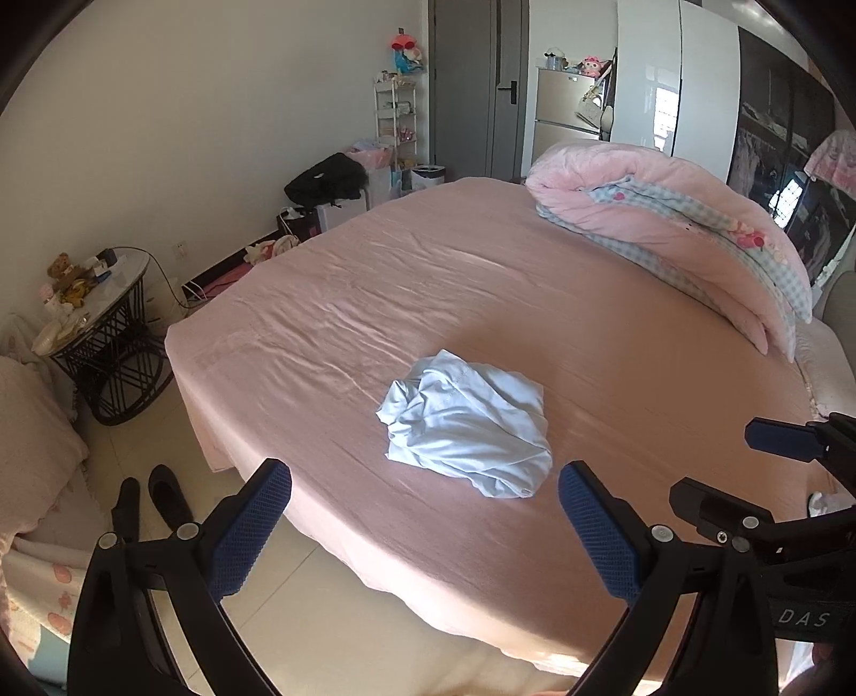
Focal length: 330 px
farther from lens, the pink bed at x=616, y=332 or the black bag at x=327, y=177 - the black bag
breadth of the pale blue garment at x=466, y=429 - 0.203 m
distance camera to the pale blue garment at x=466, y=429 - 0.352 m
